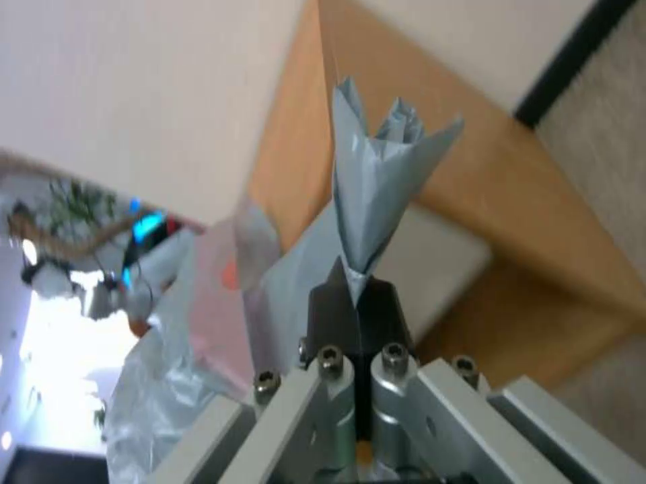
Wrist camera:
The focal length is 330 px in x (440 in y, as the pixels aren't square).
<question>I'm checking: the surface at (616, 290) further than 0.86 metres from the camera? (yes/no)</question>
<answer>No.</answer>
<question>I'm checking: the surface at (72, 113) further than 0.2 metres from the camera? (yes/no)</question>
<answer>Yes.</answer>
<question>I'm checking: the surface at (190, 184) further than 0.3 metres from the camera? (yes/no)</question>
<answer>Yes.</answer>
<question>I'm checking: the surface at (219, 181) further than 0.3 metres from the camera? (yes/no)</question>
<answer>Yes.</answer>
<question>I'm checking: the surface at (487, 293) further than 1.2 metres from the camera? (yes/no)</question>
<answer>No.</answer>
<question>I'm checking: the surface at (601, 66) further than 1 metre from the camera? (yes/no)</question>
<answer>No.</answer>
